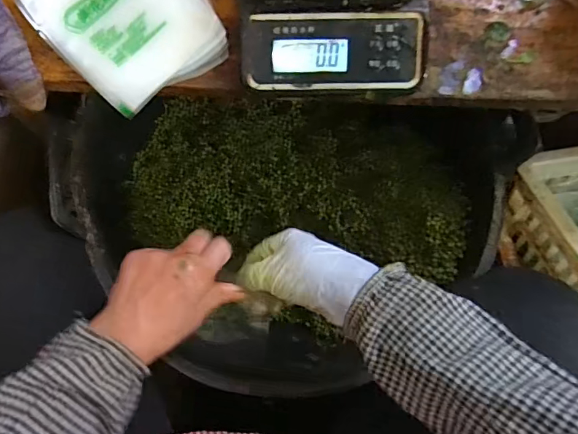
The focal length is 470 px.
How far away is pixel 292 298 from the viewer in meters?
0.387

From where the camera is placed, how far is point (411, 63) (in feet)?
1.326

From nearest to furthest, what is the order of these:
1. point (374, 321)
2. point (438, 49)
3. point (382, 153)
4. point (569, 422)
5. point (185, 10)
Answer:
point (569, 422), point (374, 321), point (185, 10), point (438, 49), point (382, 153)

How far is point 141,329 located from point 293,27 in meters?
0.265

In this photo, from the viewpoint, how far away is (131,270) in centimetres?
35.5

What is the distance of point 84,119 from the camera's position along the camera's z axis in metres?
0.483

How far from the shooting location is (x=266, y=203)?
0.619 metres

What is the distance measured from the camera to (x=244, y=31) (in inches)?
14.91

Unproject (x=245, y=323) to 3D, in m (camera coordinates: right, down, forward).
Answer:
(-0.043, 0.098, 0.444)

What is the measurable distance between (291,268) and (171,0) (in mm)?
248

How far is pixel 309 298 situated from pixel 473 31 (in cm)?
27.5

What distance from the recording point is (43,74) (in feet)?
1.214

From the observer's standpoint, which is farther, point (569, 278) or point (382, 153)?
point (382, 153)

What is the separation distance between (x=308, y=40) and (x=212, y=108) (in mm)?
280

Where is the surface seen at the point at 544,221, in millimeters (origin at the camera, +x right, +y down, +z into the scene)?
(264, 3, 555)

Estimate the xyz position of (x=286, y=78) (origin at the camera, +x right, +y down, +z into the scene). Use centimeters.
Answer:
(-0.4, -11.4, 39.1)

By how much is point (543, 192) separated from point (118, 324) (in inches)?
17.55

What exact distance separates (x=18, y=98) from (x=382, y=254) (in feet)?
1.357

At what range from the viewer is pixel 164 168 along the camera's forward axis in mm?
613

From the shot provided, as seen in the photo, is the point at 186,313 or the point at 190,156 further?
the point at 190,156

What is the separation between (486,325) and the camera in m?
0.352

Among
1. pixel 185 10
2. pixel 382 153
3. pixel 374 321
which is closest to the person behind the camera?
pixel 374 321
